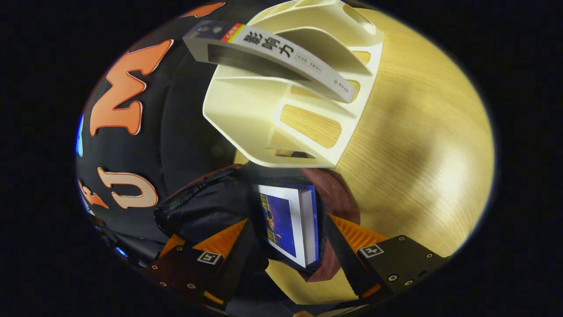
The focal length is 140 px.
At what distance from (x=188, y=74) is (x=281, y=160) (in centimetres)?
42.4

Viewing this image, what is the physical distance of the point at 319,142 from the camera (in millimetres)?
235

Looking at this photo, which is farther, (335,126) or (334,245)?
(335,126)

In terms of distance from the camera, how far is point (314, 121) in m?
0.245

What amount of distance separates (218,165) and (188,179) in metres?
0.153

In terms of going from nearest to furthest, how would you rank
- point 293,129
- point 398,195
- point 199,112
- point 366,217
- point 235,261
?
1. point 235,261
2. point 398,195
3. point 366,217
4. point 293,129
5. point 199,112

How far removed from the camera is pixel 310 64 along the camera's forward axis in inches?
4.40

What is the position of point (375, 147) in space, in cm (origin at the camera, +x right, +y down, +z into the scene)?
(12.5, -2.2, 15.8)

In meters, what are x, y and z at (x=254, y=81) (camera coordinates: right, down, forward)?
(-0.060, -0.200, 0.257)

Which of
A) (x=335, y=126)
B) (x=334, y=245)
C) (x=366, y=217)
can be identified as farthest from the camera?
(x=335, y=126)

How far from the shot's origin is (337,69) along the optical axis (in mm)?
184

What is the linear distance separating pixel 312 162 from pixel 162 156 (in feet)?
1.693

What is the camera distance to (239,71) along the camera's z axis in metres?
0.228

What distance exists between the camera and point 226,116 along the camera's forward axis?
26.2 cm

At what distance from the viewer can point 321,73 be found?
12.5 centimetres

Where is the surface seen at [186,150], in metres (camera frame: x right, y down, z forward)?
(-0.343, -0.047, 0.423)

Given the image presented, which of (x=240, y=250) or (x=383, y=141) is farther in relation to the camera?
(x=383, y=141)

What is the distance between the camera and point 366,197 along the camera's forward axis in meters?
0.167

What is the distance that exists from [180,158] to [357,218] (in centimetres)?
56.0

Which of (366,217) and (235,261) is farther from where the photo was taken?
(366,217)

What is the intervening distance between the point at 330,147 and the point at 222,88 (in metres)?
0.248

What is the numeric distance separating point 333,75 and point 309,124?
5.04 inches

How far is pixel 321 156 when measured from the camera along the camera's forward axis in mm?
223
